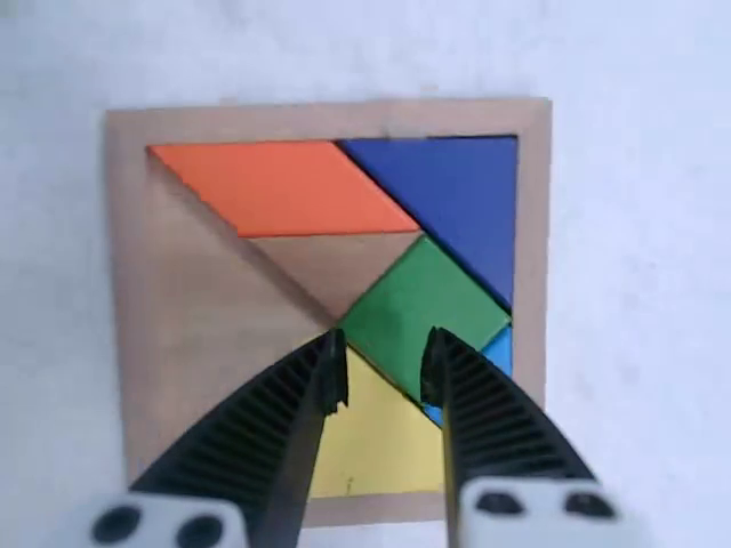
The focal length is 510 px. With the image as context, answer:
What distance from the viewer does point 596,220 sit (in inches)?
5.90

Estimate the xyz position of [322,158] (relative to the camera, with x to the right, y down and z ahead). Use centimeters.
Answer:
(-1.5, -3.1, 13.8)

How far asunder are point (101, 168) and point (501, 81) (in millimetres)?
116

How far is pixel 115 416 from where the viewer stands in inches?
6.02

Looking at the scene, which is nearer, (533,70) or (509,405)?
(509,405)

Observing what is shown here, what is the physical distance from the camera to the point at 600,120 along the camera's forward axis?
14.8 cm

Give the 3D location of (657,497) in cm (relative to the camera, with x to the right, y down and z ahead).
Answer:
(8.5, 6.8, 15.7)

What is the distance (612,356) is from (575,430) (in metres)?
0.025

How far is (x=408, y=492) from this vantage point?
0.150 m

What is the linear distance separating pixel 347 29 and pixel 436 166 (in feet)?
0.154

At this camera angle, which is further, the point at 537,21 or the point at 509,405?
the point at 537,21

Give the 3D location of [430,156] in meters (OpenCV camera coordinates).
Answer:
(0.014, -0.031, 0.138)

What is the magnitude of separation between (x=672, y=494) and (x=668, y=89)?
0.395 ft

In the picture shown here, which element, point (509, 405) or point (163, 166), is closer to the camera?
point (509, 405)

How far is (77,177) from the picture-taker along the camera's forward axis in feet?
0.481

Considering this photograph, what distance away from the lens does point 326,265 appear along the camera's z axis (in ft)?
0.459

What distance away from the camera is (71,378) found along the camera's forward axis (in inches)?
5.97

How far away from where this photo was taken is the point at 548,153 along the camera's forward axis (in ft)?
0.463

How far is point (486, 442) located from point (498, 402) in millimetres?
12

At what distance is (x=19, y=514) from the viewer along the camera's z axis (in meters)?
0.155

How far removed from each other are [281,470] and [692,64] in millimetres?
153
